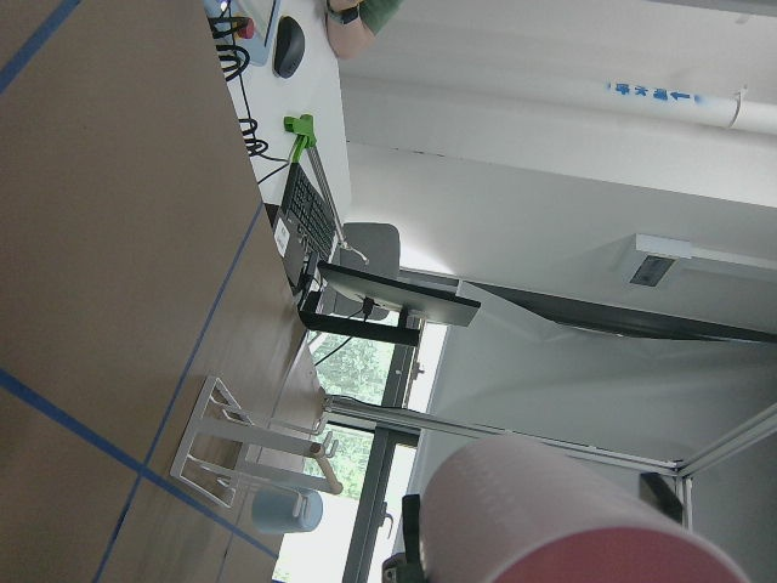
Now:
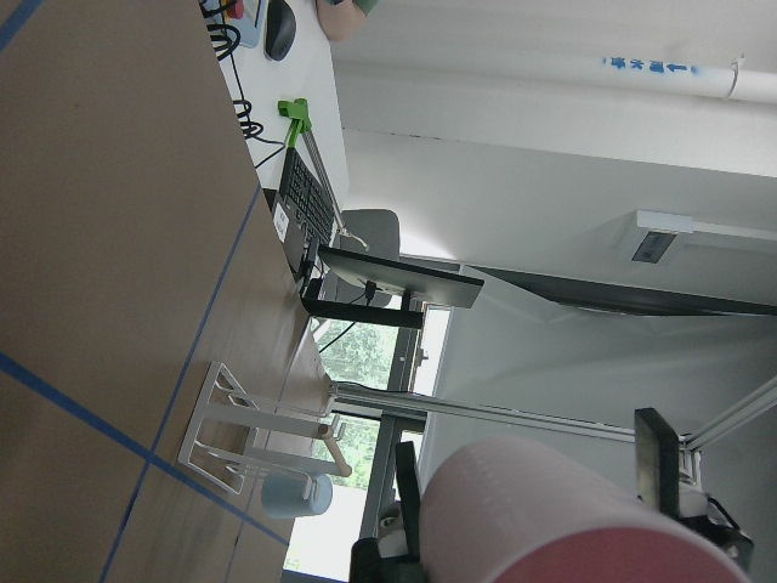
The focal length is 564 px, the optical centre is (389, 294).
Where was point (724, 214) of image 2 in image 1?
[723, 241]
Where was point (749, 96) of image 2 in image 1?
[750, 126]
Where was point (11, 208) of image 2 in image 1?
[18, 226]
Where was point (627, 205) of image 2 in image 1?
[626, 229]
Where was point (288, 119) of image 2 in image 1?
[293, 135]
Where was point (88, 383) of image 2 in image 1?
[84, 396]
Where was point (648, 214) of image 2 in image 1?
[648, 238]
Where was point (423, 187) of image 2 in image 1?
[425, 203]
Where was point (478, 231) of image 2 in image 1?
[479, 248]
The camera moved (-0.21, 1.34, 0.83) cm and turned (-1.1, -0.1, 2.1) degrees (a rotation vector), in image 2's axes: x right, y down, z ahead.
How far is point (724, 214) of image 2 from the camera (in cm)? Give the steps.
Match in image 1: (723, 241)
Lens distortion: small
Corrected for the turn = (723, 241) rotated by (1.1, 0.1, -2.1) degrees = (723, 218)
Disparity in y = 218 - 214 = 4 px, too small to triangulate
Depth ≈ 243.0 cm
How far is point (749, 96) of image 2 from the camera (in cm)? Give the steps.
Match in image 1: (750, 126)
Lens distortion: small
Corrected for the turn = (750, 126) rotated by (1.1, 0.1, -2.1) degrees = (747, 101)
Disparity in y = 101 - 96 = 5 px, too small to triangulate
Depth ≈ 226.5 cm
